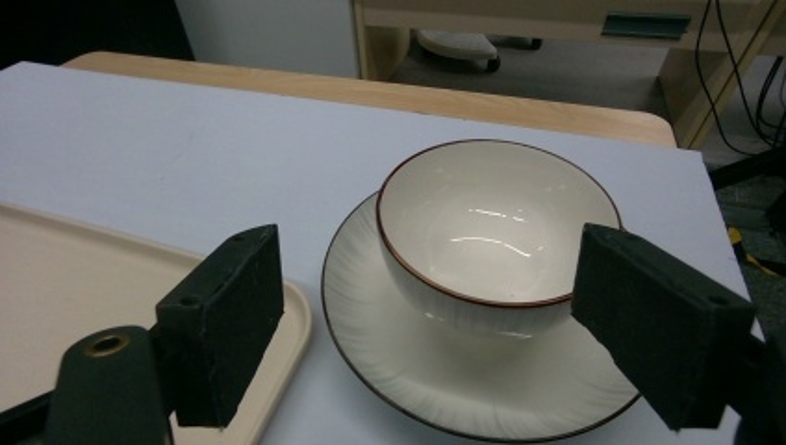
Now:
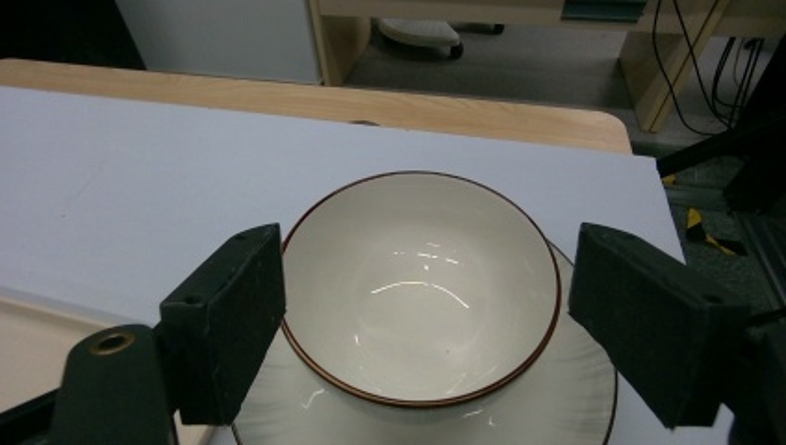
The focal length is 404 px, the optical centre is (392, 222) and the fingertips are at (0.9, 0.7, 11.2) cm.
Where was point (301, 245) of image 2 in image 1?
[392, 195]
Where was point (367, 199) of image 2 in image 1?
[447, 160]
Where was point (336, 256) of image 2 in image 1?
[418, 208]
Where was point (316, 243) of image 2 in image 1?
[403, 195]
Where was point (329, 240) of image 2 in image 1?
[413, 192]
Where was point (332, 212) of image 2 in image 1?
[418, 169]
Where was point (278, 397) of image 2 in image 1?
[365, 325]
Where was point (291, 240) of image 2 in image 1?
[385, 189]
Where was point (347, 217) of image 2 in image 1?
[429, 175]
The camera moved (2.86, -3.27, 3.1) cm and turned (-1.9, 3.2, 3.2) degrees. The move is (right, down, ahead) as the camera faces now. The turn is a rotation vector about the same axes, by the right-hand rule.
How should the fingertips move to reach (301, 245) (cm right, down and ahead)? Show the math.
Match in image 1: (392, 195)
Lens distortion: small
Without the rotation = (392, 195) rotated by (1.9, -3.2, -3.2) degrees = (368, 182)
Shift in x = 368 - 301 = 67 px
Pixels from centre = 368 - 392 = -24 px
Depth = (focal length × move right - pixels from centre × move ahead) / shift = (404 × 2.86 - (-24) × 3.1) / 67 = (1155.44 - (-74.4)) / 67 = 1229.84 / 67 = 18.4 cm
Right of the camera = (x - centre x) × depth / focal length = (301 - 392) × 18.4 / 404 = -4.1 cm
Down from the camera = (y - centre y) × depth / focal length = (245 - 222) × 18.4 / 404 = 1.0 cm
Offset = (right, down, depth) - fingertips = (-4.1, 1.0, 18.4) - (0.9, 0.7, 11.2) = (-5.0, 0.3, 7.2) cm
Between the fingers? no
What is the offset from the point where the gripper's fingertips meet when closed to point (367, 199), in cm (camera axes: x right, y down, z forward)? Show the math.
Match in image 1: (447, 160)
Lens distortion: small
Without the rotation = (447, 160) rotated by (1.9, -3.2, -3.2) degrees = (421, 144)
Shift in y = 144 - 199 = -55 px
Pixels from centre = 144 - 222 = -78 px
Depth = (focal length × move down - pixels from centre × move ahead) / shift = (404 × (-3.27) - (-78) × 3.1) / (-55) = (-1321.08 - (-241.8)) / (-55) = -1079.28 / (-55) = 19.6 cm
Right of the camera = (x - centre x) × depth / focal length = (367 - 392) × 19.6 / 404 = -1.2 cm
Down from the camera = (y - centre y) × depth / focal length = (199 - 222) × 19.6 / 404 = -1.1 cm
Offset = (right, down, depth) - fingertips = (-1.2, -1.1, 19.6) - (0.9, 0.7, 11.2) = (-2.1, -1.8, 8.4) cm
Between the fingers? no
